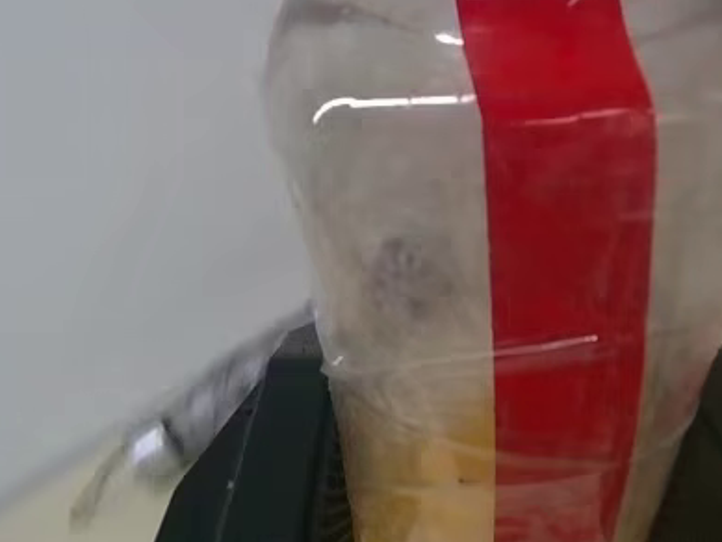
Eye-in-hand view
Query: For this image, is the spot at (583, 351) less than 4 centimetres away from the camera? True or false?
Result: False
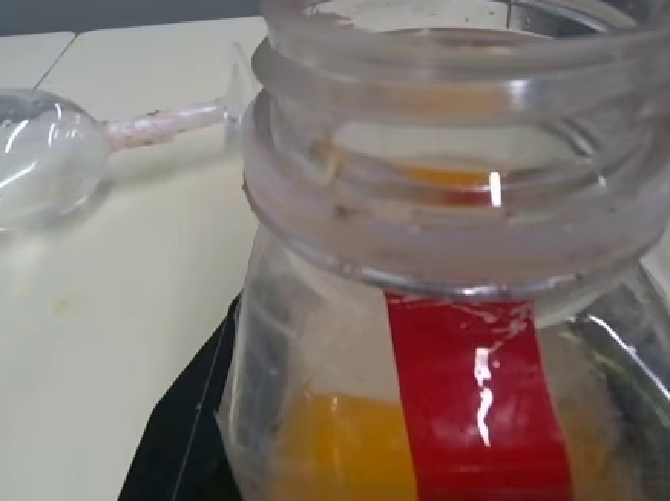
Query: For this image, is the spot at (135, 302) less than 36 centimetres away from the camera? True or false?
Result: True
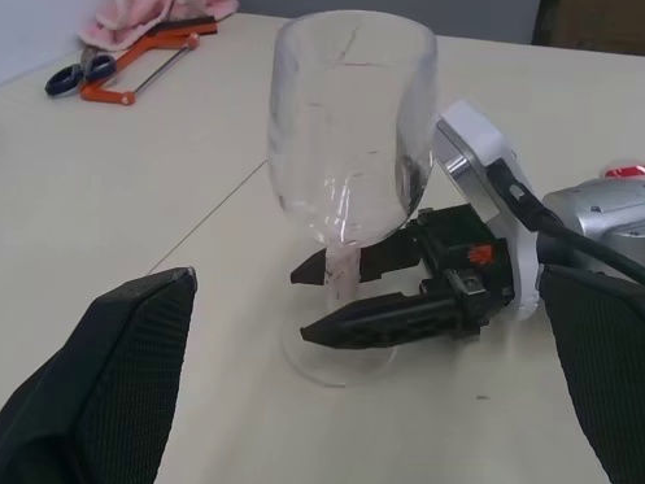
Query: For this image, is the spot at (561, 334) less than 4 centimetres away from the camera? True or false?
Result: False
